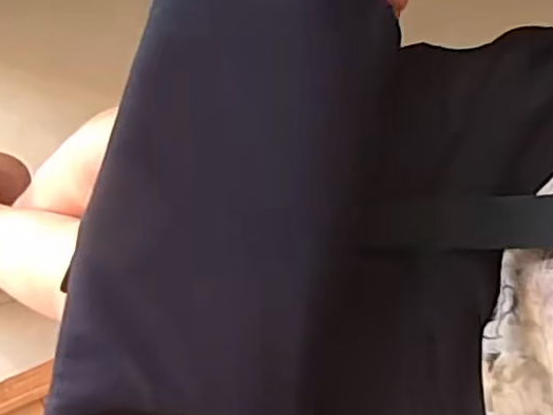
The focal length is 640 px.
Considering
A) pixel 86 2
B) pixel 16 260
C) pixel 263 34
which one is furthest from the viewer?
pixel 86 2

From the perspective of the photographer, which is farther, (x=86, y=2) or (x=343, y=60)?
(x=86, y=2)

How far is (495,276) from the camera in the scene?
0.400 metres

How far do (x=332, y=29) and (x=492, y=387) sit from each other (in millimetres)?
233

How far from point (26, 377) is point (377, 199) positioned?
0.992ft

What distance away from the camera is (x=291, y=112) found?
1.331 ft

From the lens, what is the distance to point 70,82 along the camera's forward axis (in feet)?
2.829

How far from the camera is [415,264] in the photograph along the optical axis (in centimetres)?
40.7

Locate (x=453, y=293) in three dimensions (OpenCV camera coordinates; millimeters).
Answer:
(107, 53, 402)

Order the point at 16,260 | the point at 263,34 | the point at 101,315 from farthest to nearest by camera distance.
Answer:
the point at 16,260 → the point at 263,34 → the point at 101,315

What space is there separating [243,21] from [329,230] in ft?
0.455

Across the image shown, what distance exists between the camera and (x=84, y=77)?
864mm

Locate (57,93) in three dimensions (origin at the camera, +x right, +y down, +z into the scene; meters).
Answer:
(-0.300, -0.155, 0.857)

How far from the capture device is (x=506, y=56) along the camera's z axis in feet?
1.406

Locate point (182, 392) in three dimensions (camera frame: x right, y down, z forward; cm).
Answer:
(-5.4, 10.4, 35.4)

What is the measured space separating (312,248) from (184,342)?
100mm

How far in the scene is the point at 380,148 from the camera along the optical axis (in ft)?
1.356

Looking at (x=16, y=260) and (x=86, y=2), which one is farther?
(x=86, y=2)

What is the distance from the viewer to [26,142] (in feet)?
2.691

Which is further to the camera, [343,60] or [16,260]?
[16,260]

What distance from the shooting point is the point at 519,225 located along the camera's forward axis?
1.286 ft

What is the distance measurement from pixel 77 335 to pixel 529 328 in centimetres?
26.5

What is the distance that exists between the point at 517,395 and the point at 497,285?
0.211 ft
